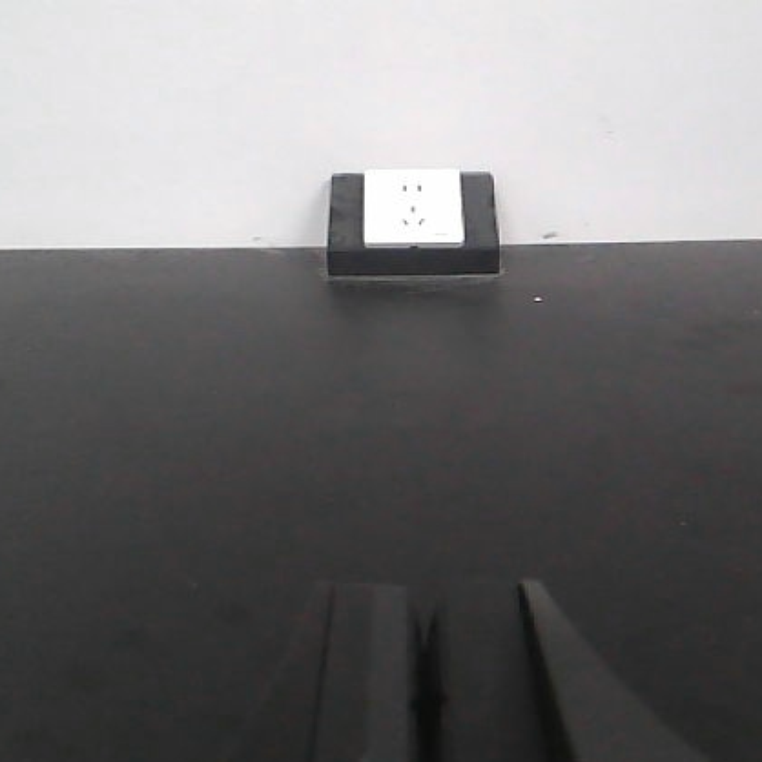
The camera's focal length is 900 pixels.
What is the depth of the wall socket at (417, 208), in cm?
77.3
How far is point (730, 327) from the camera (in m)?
0.655
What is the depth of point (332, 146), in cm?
80.6
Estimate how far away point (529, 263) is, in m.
0.793
